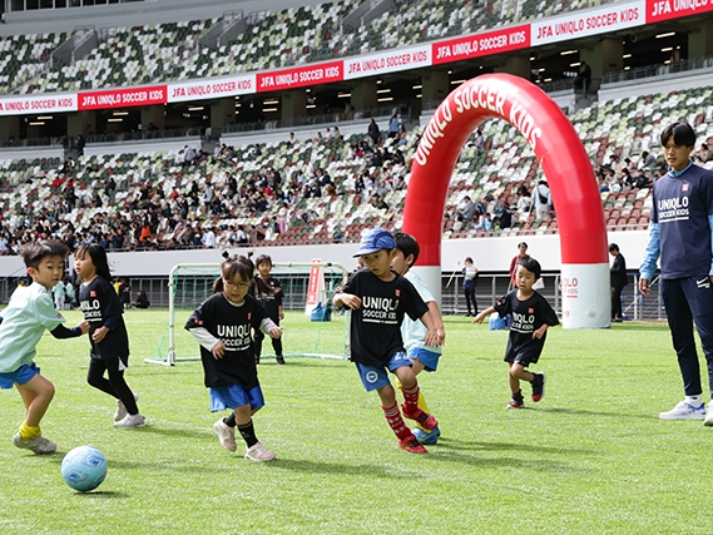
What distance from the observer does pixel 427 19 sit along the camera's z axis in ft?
146

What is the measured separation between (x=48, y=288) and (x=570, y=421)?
13.6 ft

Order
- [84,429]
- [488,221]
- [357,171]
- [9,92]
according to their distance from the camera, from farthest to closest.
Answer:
1. [9,92]
2. [357,171]
3. [488,221]
4. [84,429]

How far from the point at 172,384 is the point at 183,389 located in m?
0.61

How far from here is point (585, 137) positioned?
33.8 meters

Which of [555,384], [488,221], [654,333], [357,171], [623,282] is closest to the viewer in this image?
[555,384]

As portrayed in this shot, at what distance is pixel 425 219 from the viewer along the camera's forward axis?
25918mm

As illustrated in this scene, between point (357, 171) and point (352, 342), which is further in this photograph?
point (357, 171)

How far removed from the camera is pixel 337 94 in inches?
2025

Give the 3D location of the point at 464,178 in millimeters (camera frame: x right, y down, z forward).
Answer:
(3715, -3067, 35727)

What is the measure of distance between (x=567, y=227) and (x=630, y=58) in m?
23.8

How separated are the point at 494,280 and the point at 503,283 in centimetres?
30

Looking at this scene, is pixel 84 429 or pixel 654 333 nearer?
pixel 84 429

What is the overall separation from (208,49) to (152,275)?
15.4 m

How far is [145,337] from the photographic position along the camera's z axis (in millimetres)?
20554

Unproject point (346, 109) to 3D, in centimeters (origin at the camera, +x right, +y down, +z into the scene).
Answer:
(-49, -775, 5091)

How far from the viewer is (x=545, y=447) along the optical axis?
22.8ft

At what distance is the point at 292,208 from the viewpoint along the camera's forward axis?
40368mm

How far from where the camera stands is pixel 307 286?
34.1 metres

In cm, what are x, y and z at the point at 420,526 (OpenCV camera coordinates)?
(29, 116, 467)

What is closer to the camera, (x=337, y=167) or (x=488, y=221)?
(x=488, y=221)

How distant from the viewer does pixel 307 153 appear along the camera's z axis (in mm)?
45086

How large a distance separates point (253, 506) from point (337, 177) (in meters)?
36.7
